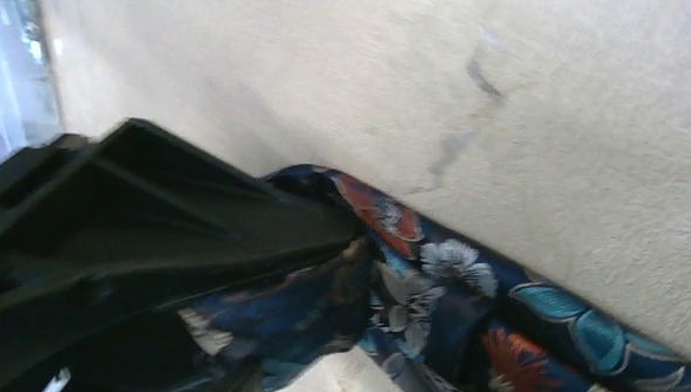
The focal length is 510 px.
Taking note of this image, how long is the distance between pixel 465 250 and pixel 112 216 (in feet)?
0.327

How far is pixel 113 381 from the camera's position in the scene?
14.9cm

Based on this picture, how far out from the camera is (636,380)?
10.3 centimetres

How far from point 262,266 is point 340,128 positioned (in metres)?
0.053

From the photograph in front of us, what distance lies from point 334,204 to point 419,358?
0.054m

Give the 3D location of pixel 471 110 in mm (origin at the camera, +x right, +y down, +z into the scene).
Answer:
(30, -20, 125)

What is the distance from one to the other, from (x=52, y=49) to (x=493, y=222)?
40.7cm

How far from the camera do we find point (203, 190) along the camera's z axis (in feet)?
0.529

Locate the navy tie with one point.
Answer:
(488, 325)

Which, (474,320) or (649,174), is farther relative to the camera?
(474,320)

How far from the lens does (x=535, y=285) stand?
4.74 inches

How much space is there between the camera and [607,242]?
0.108 metres

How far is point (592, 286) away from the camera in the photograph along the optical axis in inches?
4.45

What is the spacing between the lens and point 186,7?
0.219 metres

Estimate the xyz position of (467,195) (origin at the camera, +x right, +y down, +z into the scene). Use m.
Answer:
(0.031, 0.000, 0.133)

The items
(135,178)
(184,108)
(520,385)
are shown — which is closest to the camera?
(520,385)

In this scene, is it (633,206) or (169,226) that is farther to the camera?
(169,226)

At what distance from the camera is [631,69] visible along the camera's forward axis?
9.6 centimetres
